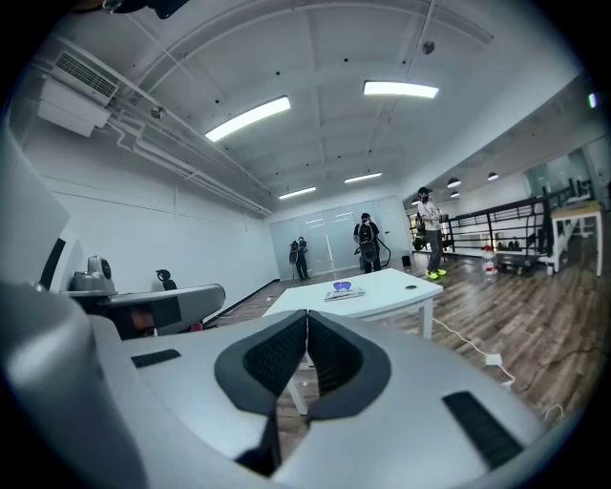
> Estimate the true distance between the spot at pixel (339,168) and the spot at pixel (352,119).
Roughly 172 cm.
> Estimate the true distance between the spot at pixel (331,166) and the spot at pixel (183,196).
Roughly 408 cm.
> Estimate the true distance between the spot at pixel (302,166) and the spot at pixel (343,144).
Roughly 147 cm.
> The spot at pixel (220,233) is it farther from camera than the spot at pixel (302,166)?
no
> Farther one, the spot at pixel (343,144) or the spot at pixel (339,168)?
I'd go with the spot at pixel (339,168).
